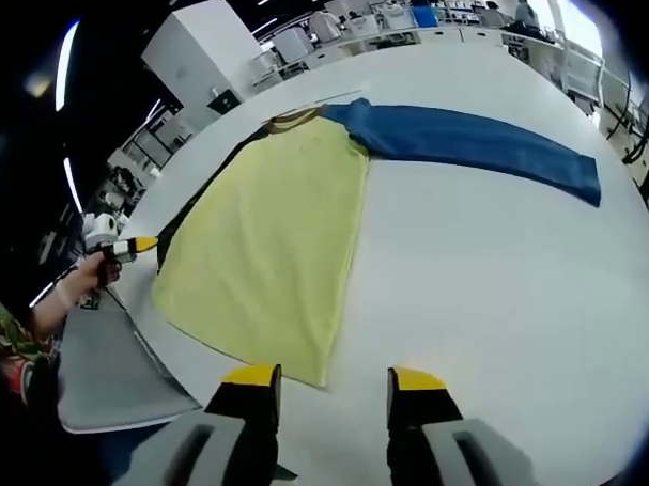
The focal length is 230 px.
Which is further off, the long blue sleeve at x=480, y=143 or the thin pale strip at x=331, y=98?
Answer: thin pale strip
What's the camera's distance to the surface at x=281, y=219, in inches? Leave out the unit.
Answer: 9.1
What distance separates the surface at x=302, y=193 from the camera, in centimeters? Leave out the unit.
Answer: 24.2
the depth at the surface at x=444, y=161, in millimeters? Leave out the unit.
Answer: 187
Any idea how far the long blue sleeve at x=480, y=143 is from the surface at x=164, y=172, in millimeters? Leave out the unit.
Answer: 1621
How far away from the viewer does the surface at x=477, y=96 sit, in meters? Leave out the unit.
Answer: 0.227
